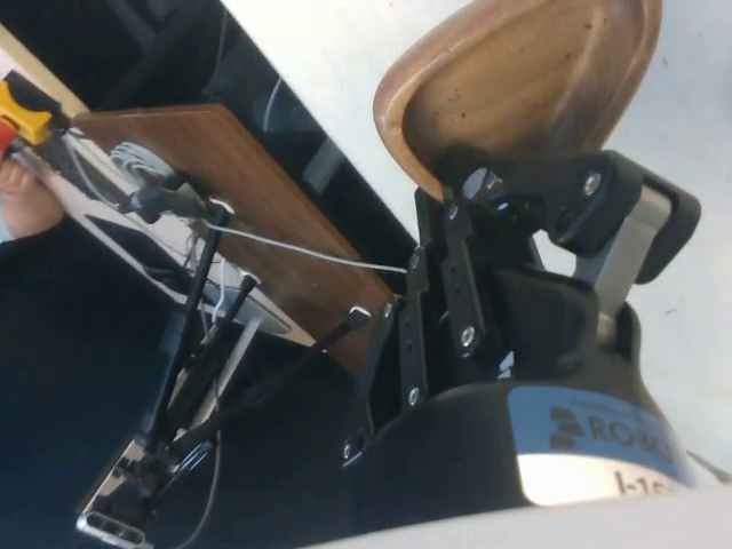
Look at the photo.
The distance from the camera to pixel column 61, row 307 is 2516mm.
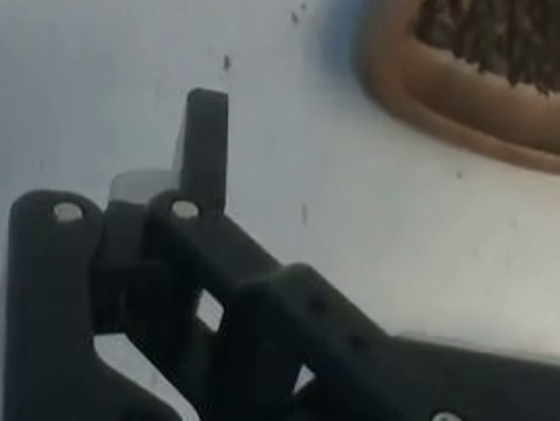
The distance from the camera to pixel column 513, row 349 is 394mm.
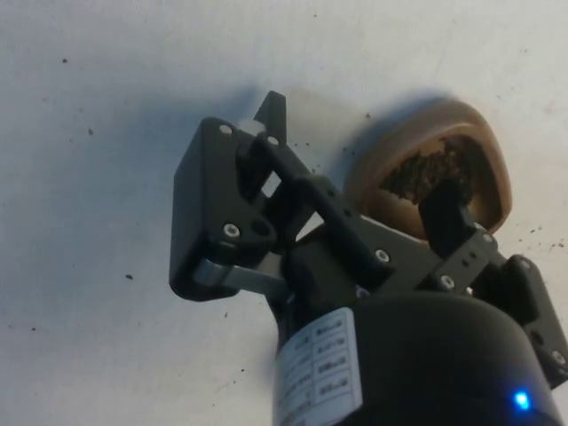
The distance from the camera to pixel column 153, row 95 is 239mm.
